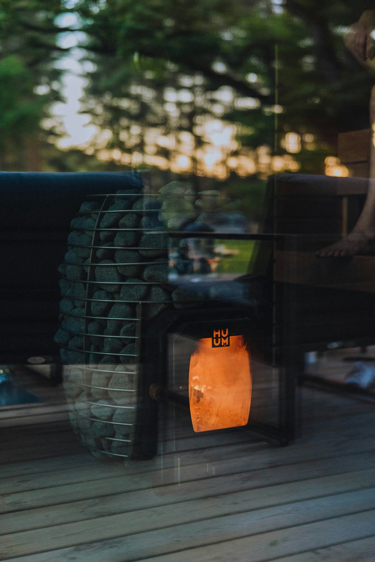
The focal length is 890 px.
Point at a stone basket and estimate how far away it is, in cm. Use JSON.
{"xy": [120, 303], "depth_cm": 225.9}
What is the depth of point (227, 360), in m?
2.17
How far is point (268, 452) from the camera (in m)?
2.43
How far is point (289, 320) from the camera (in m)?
2.46
